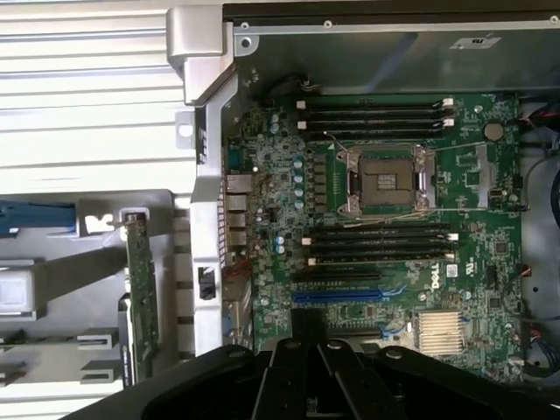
Prompt: Let me know the depth of the gpu at pixel column 142, row 297.
Response: 31.8 centimeters.

Prompt: How far from the motherboard at pixel column 394, row 202 is the gpu at pixel column 142, row 297?
Response: 26.2 centimeters.

Prompt: The motherboard at pixel column 394, row 202 — depth?
Response: 35.2 centimeters.

Prompt: how far away is pixel column 219, row 38 from the camera in this shot
Response: 20.3 centimeters.

Prompt: How distant is pixel column 199, row 30 from pixel column 448, row 119?
Response: 25.3 centimeters.

Prompt: Camera-to-pixel column 199, row 30 range?
Response: 20.4 centimeters.

